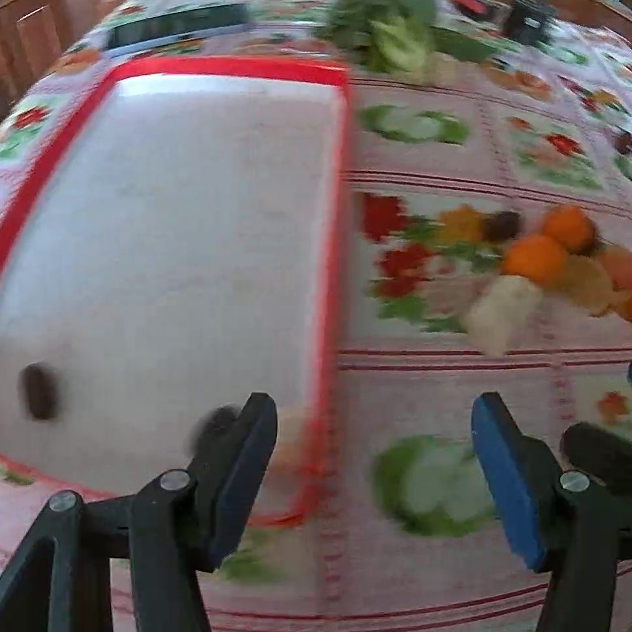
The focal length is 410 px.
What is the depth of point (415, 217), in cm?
24.1
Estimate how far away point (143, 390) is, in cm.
16.2
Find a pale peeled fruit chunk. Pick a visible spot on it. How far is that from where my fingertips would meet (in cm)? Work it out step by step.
Where the fingertips would meet: at (372, 400), depth ≈ 13.1 cm
Pale peeled fruit chunk: at (509, 300), depth ≈ 18.8 cm
Ahead = object depth - fingertip depth = 18.8 - 13.1 = 5.7 cm
Right of the fingertips ≈ 6.6 cm
Down from the fingertips ≈ -3.2 cm
Distance = sqrt(ahead^2 + right^2 + down^2) = sqrt(5.7^2 + 6.6^2 + (-3.2)^2) = 9.3 cm
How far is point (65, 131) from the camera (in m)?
0.209
